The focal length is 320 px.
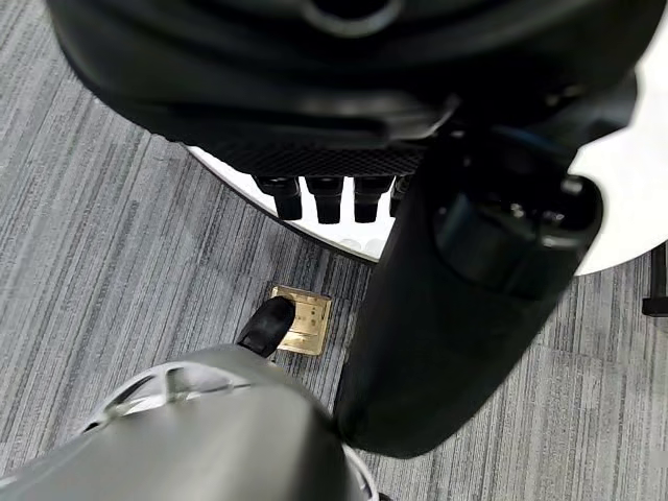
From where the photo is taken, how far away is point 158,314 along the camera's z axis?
577 millimetres

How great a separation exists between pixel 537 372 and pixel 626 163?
53.0 cm

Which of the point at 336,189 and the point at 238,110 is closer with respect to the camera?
the point at 238,110

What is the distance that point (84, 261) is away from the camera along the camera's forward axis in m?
0.572

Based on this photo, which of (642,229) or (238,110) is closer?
(238,110)

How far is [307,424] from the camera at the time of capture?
158 millimetres

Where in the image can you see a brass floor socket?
(303, 318)

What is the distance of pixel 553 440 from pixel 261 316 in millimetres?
681

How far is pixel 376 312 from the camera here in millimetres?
70

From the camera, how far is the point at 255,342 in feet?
1.719

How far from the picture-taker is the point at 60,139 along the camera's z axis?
1.954 feet

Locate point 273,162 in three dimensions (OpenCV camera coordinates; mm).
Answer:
(-17, -23, 72)

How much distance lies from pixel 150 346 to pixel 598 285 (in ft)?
3.209

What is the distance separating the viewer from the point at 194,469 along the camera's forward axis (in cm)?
12.7

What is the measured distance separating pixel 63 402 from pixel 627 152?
0.881 meters

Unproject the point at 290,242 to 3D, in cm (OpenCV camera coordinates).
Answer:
(-12.0, -4.0, 63.7)

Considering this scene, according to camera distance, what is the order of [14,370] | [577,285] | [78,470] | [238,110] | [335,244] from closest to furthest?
[238,110]
[78,470]
[335,244]
[14,370]
[577,285]

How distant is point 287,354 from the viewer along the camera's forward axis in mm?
608
